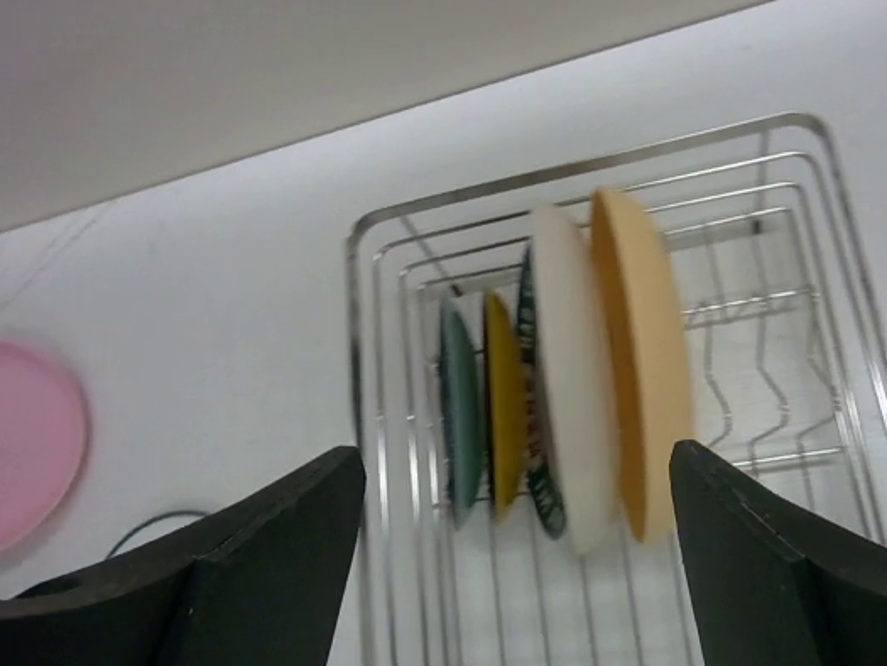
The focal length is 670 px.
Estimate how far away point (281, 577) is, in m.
0.10
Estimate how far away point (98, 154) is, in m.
0.59
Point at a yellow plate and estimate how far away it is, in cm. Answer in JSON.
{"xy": [649, 360], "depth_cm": 27.6}
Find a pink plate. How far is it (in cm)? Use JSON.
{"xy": [41, 416], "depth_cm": 60.6}
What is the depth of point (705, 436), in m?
0.46
